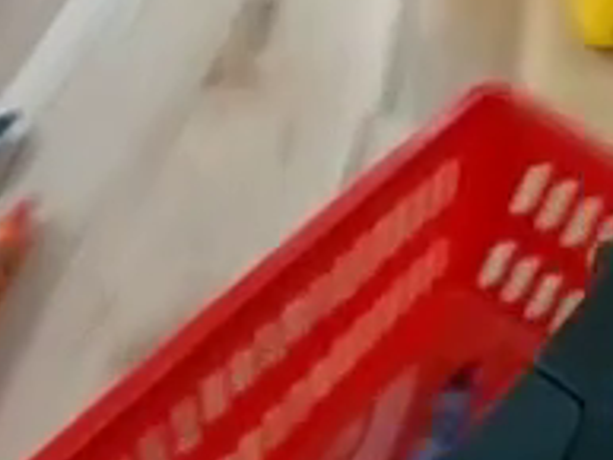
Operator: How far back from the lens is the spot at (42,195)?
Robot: Approx. 273 mm
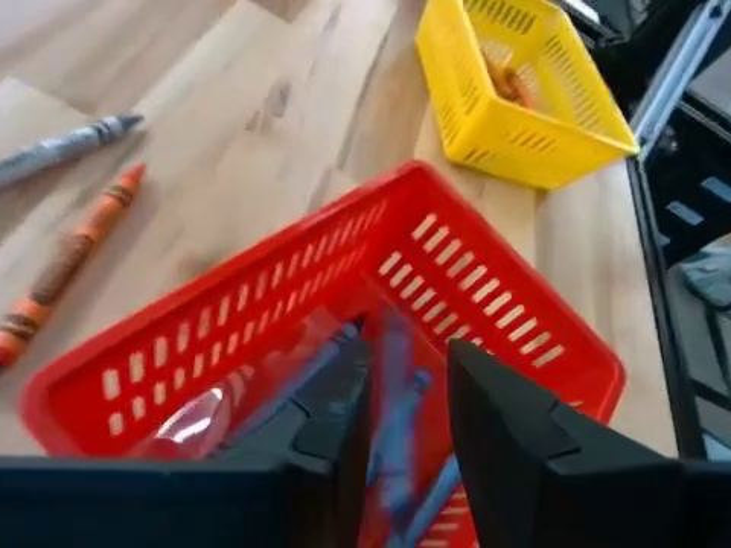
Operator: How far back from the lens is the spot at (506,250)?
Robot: Approx. 187 mm
